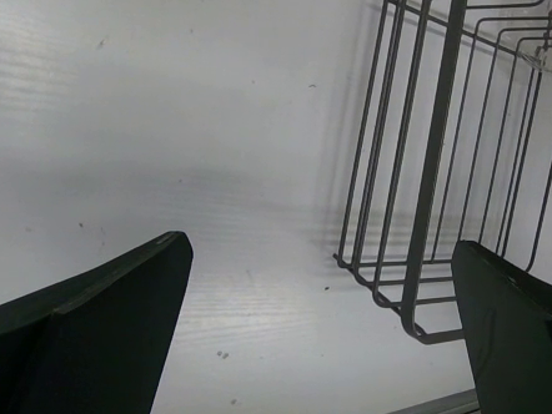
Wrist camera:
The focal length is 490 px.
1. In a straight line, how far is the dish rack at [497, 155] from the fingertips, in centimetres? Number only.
37.3
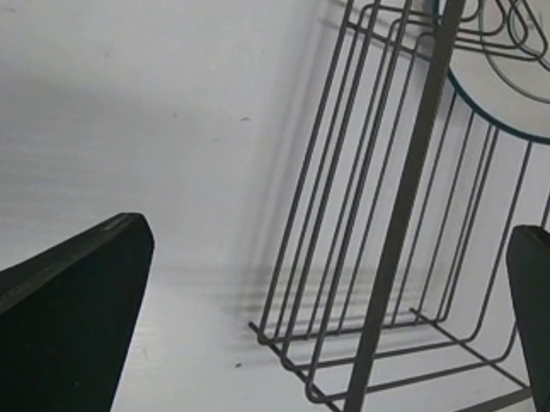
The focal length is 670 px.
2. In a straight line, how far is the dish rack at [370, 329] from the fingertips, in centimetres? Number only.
17.7
